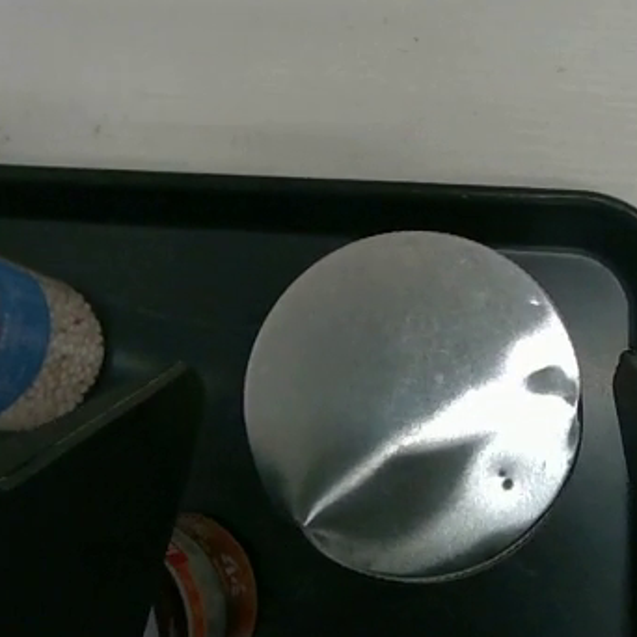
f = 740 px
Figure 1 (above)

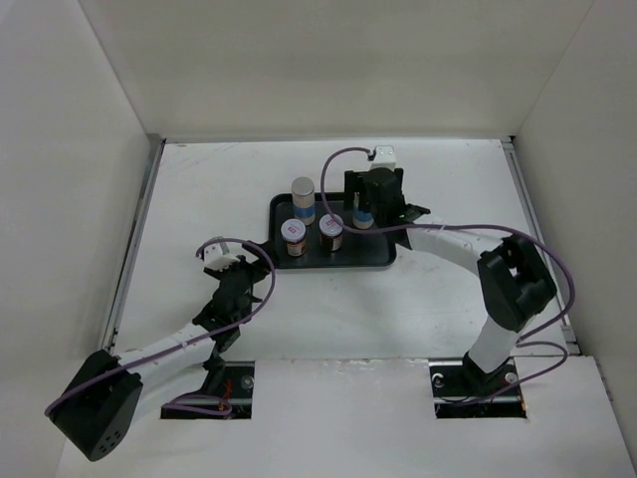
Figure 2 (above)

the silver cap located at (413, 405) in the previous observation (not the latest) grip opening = 63 mm
